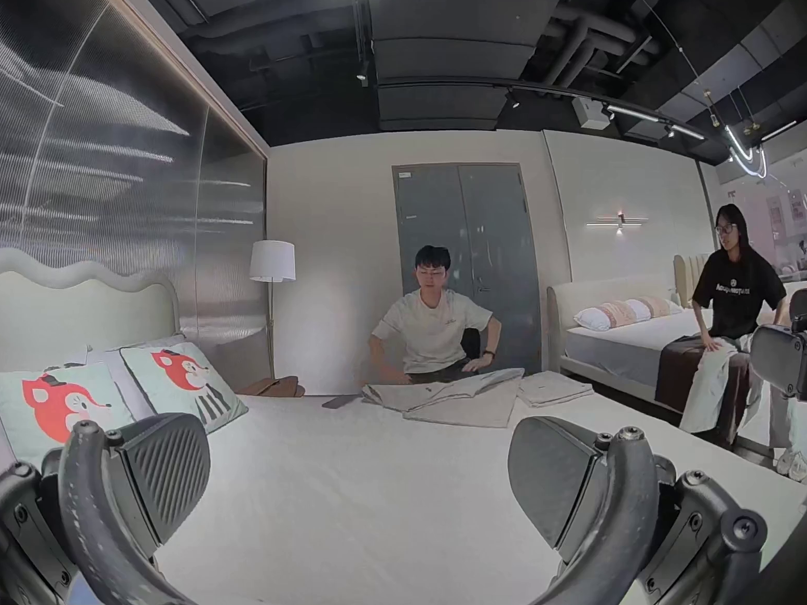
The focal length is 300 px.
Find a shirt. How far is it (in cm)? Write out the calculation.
Pixel: (430, 331)
Endpoints: (403, 364), (456, 293)
Size in the image = sqrt((456 - 403)^2 + (364 - 293)^2) = 89 px
Actual size: about 50.6 cm
Depth = focal length * actual size / size in the image = 300 * 50.6 / 89 = 170.6 cm
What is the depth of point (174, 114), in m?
1.48
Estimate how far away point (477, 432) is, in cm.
79.6
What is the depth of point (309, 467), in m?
0.68
